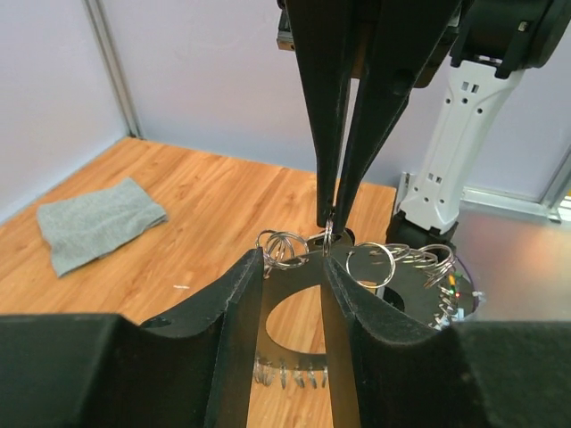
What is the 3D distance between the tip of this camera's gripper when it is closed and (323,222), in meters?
0.028

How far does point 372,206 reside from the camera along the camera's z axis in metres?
0.708

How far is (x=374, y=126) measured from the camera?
130 mm

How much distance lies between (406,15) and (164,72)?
33.80 inches

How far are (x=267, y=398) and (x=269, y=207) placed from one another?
0.370 m

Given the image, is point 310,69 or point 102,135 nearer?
point 310,69

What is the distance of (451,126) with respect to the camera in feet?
1.250

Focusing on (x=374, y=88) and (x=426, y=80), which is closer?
(x=374, y=88)

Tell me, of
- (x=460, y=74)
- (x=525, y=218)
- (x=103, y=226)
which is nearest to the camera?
(x=460, y=74)

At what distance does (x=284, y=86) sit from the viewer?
0.756 m

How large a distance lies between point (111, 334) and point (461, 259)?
65.1 cm

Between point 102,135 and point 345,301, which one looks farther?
point 102,135

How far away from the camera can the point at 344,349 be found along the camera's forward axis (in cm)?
7.5

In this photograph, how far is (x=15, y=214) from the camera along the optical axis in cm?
69.3

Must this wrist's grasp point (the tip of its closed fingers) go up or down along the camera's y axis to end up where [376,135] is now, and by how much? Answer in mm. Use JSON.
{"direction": "up", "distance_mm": 50}

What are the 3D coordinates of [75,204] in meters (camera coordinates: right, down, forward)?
(-0.423, -0.025, 0.677)

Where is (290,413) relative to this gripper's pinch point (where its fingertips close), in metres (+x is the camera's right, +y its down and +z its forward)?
(0.000, 0.218, 0.267)

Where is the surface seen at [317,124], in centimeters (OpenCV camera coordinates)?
(1.0, -3.6, 13.5)

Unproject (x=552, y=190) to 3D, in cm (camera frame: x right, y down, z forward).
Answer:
(51.9, -5.3, 68.2)

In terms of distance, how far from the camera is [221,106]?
840 millimetres

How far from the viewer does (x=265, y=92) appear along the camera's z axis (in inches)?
30.65

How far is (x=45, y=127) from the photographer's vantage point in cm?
73.8

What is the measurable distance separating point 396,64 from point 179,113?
0.875 m

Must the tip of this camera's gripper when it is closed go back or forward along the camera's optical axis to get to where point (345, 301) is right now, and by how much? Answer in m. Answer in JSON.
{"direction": "back", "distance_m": 0.058}

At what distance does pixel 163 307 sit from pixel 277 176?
0.381 meters

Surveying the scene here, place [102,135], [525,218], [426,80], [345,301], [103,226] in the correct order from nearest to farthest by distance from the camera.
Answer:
[345,301]
[426,80]
[103,226]
[525,218]
[102,135]

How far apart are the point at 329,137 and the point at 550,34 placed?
298mm
